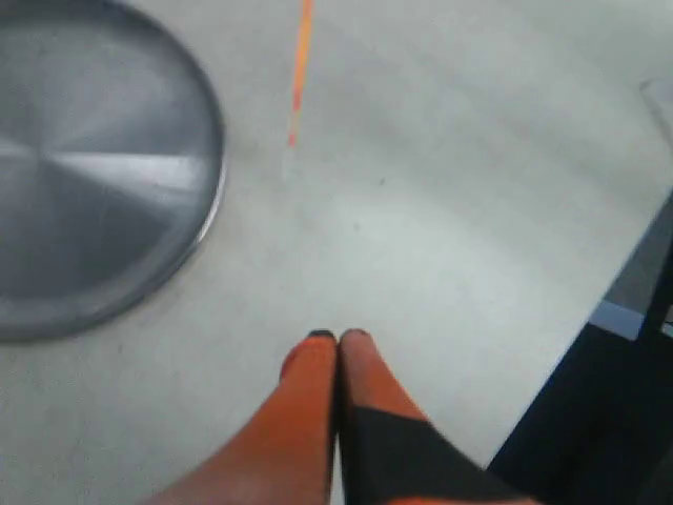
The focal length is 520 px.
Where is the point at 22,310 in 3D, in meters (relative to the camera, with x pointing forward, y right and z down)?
(0.330, -0.197, 0.052)

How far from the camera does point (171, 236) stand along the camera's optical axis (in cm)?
34.9

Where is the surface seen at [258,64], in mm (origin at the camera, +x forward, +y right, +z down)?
(388, -58, -123)

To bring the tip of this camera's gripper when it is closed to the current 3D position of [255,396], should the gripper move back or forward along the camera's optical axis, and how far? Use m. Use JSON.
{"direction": "forward", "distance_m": 0.215}

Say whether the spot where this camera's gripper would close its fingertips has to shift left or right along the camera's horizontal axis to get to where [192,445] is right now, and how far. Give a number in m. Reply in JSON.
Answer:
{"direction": "left", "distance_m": 0.091}

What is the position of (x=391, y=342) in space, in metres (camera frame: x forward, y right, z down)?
(0.349, 0.038, 0.076)

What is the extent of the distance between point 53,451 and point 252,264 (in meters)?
0.165

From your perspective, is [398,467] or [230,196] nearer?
[398,467]

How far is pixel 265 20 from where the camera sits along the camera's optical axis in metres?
0.397

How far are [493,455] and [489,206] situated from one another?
6.56 inches

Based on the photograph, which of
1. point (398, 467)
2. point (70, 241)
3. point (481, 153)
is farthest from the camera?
point (481, 153)

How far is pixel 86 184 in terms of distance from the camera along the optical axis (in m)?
0.354

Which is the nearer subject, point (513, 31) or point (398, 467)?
point (398, 467)

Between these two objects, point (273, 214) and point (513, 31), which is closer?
point (273, 214)

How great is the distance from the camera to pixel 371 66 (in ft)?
1.297

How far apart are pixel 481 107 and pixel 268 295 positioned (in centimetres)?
21.1

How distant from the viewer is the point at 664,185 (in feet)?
1.270

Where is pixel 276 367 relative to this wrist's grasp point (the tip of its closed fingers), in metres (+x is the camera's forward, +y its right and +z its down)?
(0.220, -0.041, 0.059)

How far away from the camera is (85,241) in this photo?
345mm

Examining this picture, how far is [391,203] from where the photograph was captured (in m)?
0.372

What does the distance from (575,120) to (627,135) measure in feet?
0.131

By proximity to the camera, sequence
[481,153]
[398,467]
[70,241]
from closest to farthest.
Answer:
[398,467]
[70,241]
[481,153]

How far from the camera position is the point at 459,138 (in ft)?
1.267

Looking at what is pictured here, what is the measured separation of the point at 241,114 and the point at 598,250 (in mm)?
276

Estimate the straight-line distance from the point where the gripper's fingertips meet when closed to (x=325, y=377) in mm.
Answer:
28

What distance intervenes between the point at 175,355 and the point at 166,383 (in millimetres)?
18

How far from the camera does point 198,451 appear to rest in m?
0.324
